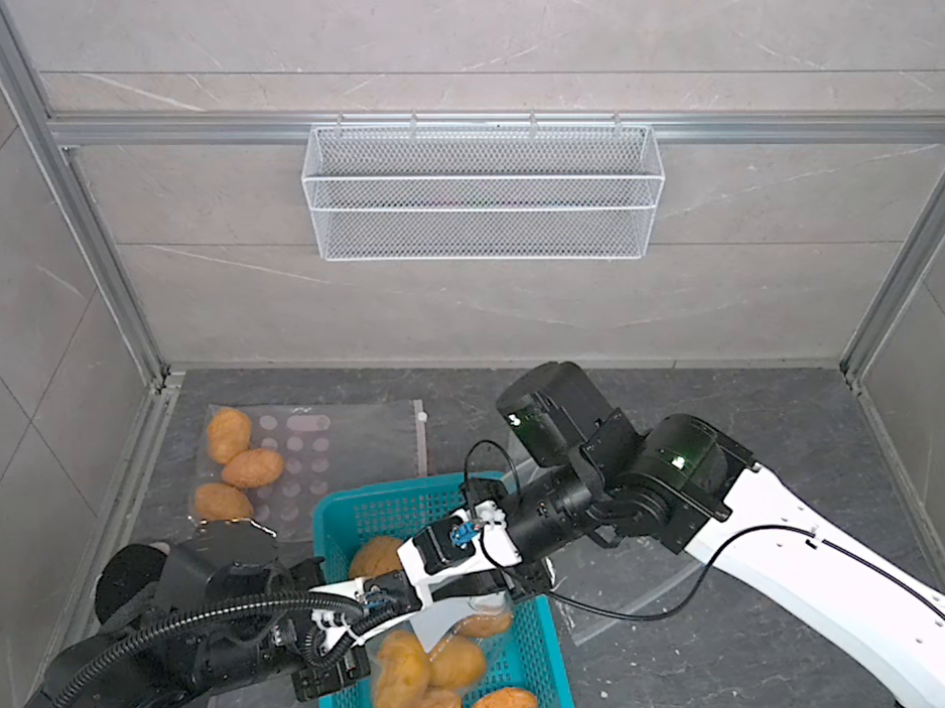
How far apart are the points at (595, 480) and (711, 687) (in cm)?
51.6
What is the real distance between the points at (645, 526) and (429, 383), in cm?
77.1
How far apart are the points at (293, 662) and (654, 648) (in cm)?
54.4
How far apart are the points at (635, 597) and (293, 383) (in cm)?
64.3
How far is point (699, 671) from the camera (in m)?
0.907
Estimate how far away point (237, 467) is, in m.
1.051
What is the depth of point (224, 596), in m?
0.468
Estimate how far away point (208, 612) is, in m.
0.389
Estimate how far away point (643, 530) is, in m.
0.483
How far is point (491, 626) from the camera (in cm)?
86.2
